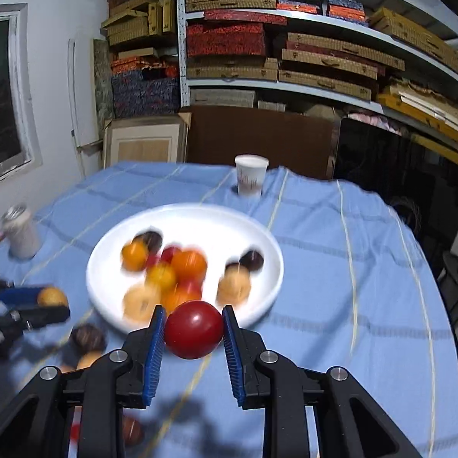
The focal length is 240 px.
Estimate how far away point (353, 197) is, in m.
0.50
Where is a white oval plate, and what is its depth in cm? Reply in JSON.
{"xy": [224, 232], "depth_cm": 37.4}
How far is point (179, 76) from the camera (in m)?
1.19
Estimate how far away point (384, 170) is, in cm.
87.3
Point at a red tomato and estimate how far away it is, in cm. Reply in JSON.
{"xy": [194, 327], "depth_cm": 10.6}
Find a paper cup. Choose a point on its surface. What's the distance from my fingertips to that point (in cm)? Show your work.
Where the fingertips would meet: at (196, 318), depth ≈ 12.9 cm
Paper cup: at (251, 167), depth ≈ 45.2 cm
Forward = object depth - fingertip depth = 45.2 - 12.9 = 32.3 cm
Right of the fingertips ≈ 11.5 cm
Down from the fingertips ≈ -21.2 cm
Distance = sqrt(forward^2 + right^2 + down^2) = sqrt(32.3^2 + 11.5^2 + (-21.2)^2) = 40.3 cm
